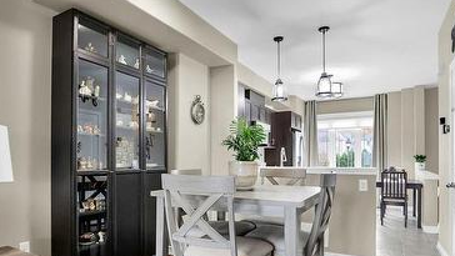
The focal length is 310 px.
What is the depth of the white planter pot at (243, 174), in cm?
219.1
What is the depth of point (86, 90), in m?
2.57
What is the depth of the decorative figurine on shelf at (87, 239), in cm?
258.6
